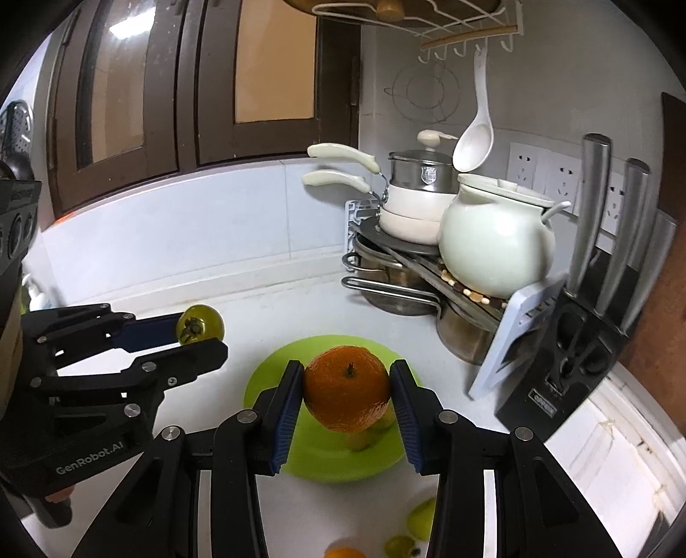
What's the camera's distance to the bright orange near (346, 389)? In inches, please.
3.9 in
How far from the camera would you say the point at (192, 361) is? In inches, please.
4.3 in
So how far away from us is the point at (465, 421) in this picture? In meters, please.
0.072 m
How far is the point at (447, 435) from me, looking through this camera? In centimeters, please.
6.8 cm
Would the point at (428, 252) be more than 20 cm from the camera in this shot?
yep
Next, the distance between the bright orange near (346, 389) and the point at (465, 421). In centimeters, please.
4.7 cm
